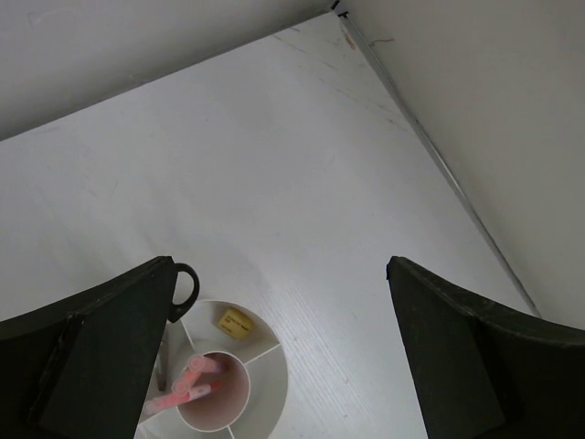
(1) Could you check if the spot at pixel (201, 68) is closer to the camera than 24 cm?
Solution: no
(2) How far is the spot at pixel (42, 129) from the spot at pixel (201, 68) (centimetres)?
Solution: Roughly 20.4 cm.
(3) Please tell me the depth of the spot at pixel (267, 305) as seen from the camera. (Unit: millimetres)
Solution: Looks like 440 mm.
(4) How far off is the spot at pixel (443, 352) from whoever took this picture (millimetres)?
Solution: About 97 mm.
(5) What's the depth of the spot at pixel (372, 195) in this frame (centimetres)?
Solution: It's about 53.2 cm away.
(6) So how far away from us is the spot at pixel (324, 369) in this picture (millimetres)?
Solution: About 449 mm.
